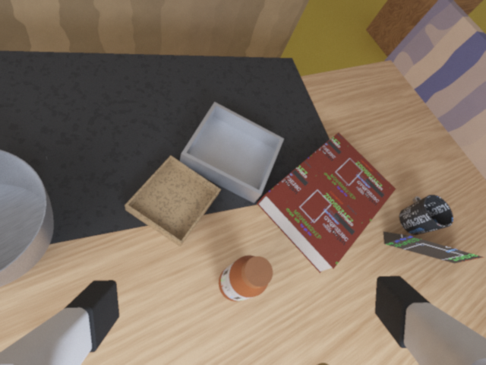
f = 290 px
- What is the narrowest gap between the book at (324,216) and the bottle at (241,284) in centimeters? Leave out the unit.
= 8
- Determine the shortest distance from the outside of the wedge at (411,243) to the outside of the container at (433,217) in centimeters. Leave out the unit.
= 1
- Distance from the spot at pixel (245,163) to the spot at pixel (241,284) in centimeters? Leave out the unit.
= 20
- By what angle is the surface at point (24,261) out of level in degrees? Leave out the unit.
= 84
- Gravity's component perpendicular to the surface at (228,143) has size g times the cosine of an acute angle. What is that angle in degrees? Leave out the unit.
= 0
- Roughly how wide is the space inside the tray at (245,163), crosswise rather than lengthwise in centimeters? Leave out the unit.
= 10
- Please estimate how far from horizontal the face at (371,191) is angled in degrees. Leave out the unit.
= 0
